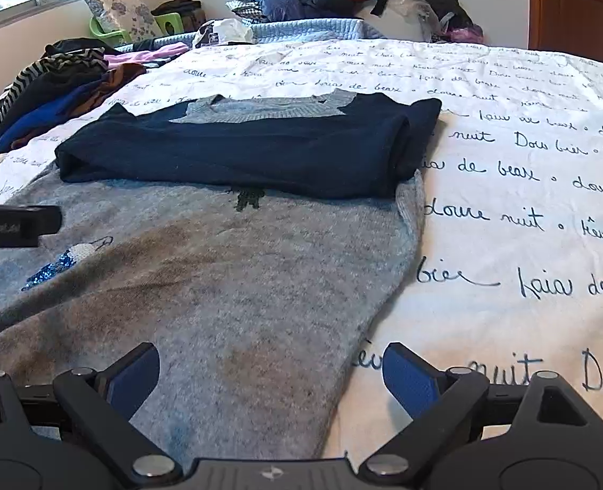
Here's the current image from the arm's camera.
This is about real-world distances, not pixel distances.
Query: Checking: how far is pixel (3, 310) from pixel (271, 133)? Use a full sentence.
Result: The estimated distance from pixel (271, 133) to pixel (3, 310) is 0.283m.
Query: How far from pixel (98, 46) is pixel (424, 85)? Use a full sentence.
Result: The direct distance between pixel (424, 85) and pixel (98, 46) works out to 1.128m.
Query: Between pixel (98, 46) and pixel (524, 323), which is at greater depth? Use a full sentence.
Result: Between pixel (98, 46) and pixel (524, 323), the object deeper in the scene is pixel (98, 46).
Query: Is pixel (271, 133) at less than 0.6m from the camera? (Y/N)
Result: Y
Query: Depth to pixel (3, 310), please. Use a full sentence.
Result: By my estimate, pixel (3, 310) is 0.212m from the camera.
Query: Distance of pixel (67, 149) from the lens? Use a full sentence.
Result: The range from the camera to pixel (67, 149) is 0.374m.
